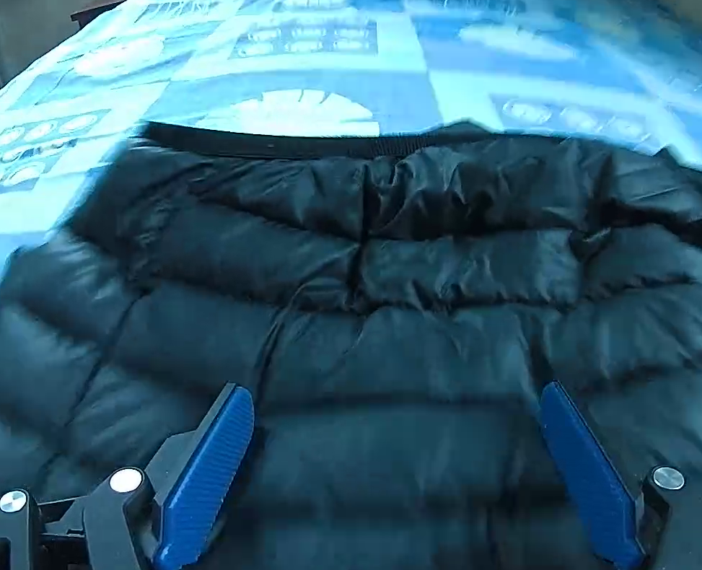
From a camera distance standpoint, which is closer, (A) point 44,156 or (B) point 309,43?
(A) point 44,156

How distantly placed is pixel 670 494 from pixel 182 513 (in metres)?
0.087

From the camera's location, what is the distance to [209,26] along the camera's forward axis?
0.487 m

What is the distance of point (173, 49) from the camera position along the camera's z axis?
43.1cm

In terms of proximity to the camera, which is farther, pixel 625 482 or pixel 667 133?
pixel 667 133

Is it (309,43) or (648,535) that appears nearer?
(648,535)

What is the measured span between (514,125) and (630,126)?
0.122m

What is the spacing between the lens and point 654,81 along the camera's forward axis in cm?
39.3

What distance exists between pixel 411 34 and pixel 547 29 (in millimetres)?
213

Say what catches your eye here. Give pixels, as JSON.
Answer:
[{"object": "black jacket", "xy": [429, 312]}]

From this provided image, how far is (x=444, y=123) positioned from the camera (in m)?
0.298

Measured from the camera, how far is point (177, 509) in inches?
2.67

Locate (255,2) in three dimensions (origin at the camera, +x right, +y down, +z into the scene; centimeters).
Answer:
(-15.5, -42.2, 56.2)

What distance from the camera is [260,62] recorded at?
1.247 feet

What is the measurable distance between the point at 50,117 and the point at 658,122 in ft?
1.914

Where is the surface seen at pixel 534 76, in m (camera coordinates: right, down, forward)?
(0.172, -0.202, 0.367)

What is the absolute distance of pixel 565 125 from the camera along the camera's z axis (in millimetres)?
305

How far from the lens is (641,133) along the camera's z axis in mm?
307
